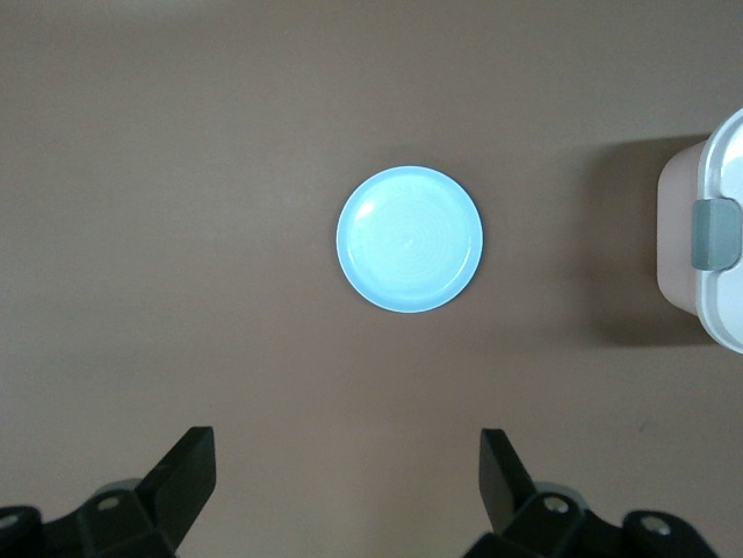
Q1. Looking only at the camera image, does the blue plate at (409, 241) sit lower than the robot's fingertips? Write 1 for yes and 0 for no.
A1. 0

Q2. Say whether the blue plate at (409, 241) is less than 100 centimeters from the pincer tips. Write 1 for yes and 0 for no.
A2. 1

